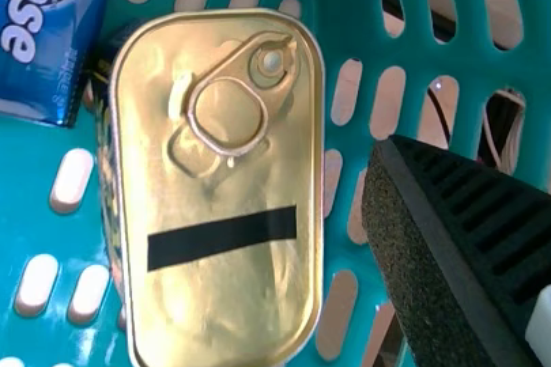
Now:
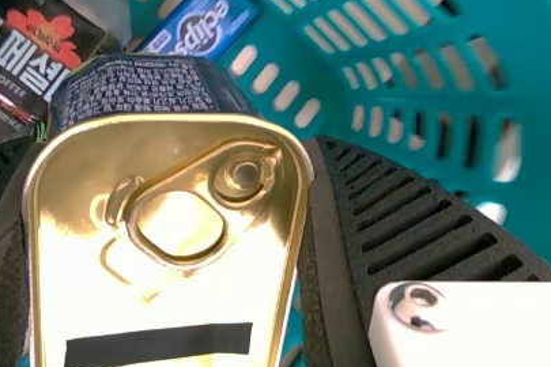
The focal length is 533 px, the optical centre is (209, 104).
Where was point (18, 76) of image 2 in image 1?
out of view
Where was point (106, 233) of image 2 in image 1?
moved
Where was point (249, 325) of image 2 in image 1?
moved
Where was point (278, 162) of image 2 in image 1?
moved
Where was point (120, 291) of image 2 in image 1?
moved
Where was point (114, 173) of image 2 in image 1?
moved
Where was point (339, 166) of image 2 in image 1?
on the gripper
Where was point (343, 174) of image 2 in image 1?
on the gripper
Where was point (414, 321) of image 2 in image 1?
on the gripper
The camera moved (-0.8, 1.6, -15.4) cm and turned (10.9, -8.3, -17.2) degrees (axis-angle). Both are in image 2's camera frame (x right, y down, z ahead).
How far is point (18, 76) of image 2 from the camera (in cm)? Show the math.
In image 1: out of view, so can't triangulate
Depth ≈ 24.4 cm
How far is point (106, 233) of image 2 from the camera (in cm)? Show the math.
In image 1: it moved, so can't triangulate
Depth ≈ 10.6 cm
